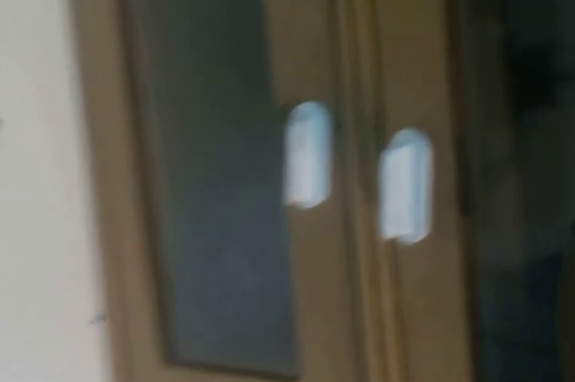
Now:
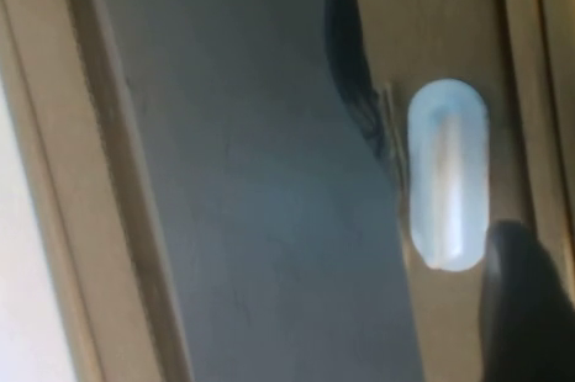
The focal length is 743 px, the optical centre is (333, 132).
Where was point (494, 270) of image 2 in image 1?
on the gripper
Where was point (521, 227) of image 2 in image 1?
on the gripper
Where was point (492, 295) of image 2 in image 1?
on the gripper
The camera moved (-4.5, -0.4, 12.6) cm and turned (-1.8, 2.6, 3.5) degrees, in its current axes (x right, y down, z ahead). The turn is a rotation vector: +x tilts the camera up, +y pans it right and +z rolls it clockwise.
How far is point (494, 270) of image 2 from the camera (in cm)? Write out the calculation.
Match in image 1: it moves with the camera, so can't triangulate
Depth ~ 10.7 cm
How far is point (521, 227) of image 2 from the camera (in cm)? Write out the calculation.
Match in image 1: it moves with the camera, so can't triangulate
Depth ~ 11.1 cm
